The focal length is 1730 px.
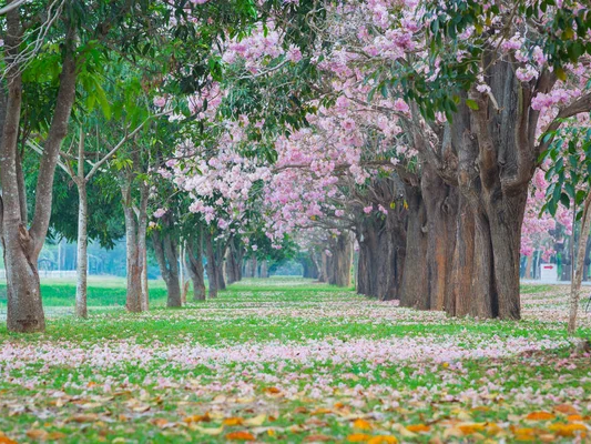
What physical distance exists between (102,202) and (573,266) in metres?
39.2

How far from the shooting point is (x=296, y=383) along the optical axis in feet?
49.0

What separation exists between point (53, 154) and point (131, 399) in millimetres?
15208

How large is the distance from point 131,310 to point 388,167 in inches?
344

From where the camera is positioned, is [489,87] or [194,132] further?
[194,132]

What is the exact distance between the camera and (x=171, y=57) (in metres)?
25.1

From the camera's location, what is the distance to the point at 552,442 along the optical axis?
9.40 m

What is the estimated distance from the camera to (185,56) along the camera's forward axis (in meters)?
24.4

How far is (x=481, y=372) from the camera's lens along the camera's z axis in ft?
52.9

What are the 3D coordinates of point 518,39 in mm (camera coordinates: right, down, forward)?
(3592, -2940, 27804)

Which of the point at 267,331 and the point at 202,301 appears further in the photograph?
the point at 202,301

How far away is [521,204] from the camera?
34.3 m

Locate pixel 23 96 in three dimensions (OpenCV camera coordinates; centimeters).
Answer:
(-442, -205, 2807)

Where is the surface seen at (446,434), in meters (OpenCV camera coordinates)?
(0.84, 1.18, 9.59)

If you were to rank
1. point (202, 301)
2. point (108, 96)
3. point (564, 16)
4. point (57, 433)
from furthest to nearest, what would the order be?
point (202, 301), point (108, 96), point (564, 16), point (57, 433)

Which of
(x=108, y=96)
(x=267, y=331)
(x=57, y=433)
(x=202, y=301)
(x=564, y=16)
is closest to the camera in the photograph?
(x=57, y=433)

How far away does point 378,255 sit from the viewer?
3052 inches

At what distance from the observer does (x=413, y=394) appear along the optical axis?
13.3 metres

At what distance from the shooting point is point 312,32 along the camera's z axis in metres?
25.1

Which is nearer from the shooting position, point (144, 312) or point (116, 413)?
point (116, 413)

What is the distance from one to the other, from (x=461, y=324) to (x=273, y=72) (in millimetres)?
6268

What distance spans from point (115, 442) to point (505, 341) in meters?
15.1

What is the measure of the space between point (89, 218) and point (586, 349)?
45023mm
